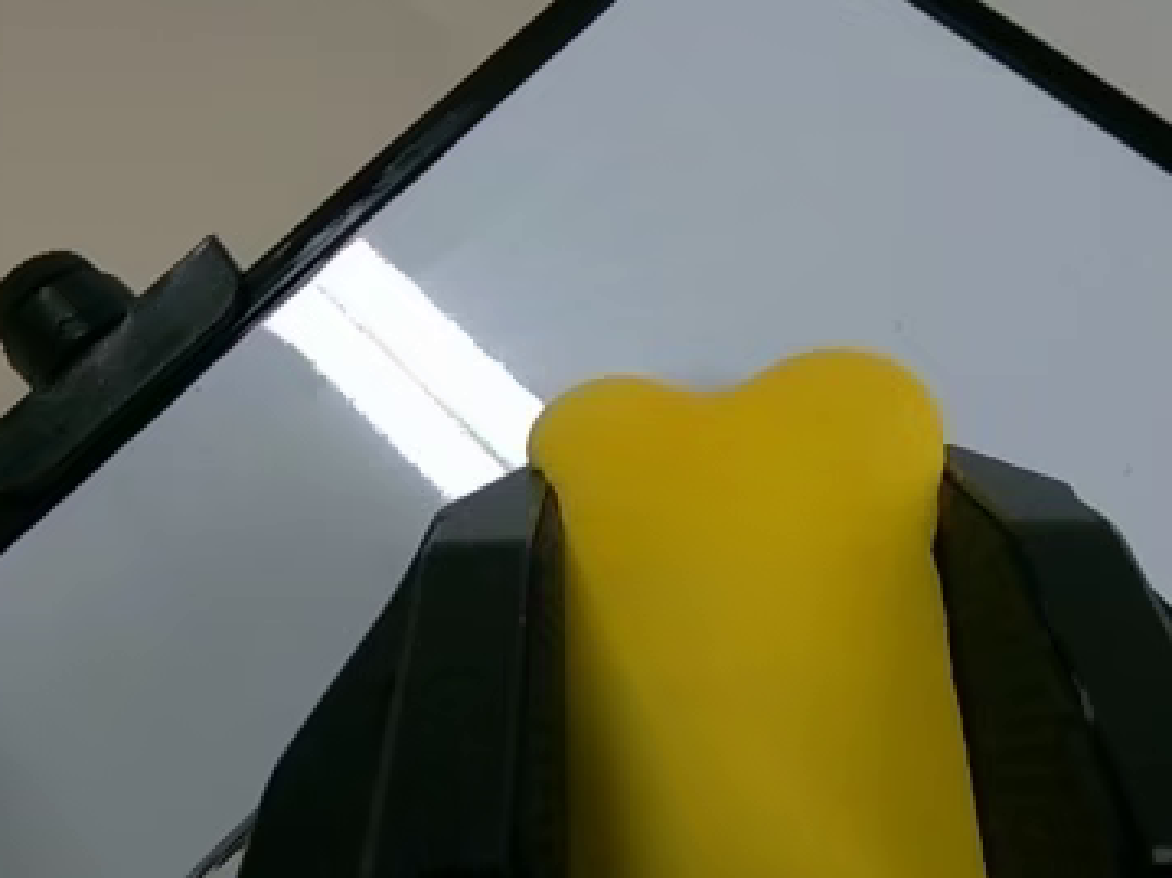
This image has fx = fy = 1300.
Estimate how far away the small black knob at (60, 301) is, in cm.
12.6
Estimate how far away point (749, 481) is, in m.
0.097
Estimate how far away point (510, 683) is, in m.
0.071
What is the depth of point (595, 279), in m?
0.131
